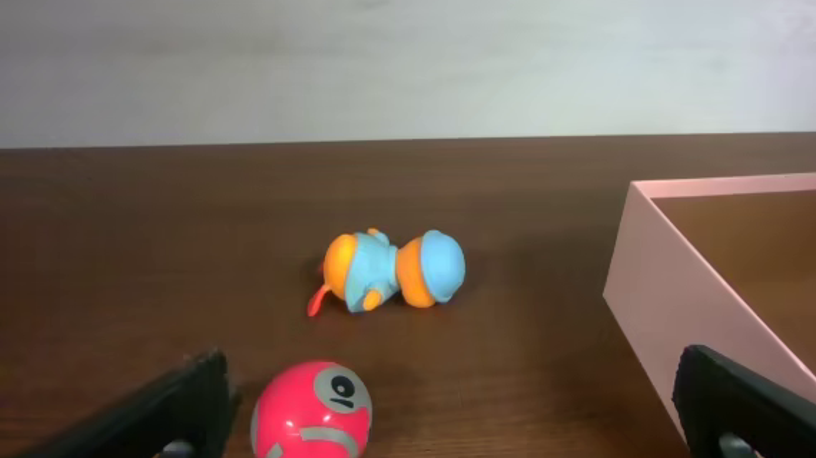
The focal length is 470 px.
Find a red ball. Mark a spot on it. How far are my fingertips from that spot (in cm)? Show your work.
Where the fingertips would meet: at (454, 373), depth ≈ 9.5 cm
Red ball: at (312, 408), depth ≈ 21.4 cm
Forward = object depth - fingertip depth = 21.4 - 9.5 = 11.9 cm
Right of the fingertips ≈ -6.7 cm
Down from the fingertips ≈ 5.9 cm
Straight-line distance = √(forward² + right² + down²) = √(11.9² + (-6.7)² + 5.9²) = 14.9 cm
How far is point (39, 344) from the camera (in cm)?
31.5
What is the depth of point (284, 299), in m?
0.357
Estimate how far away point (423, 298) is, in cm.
33.8
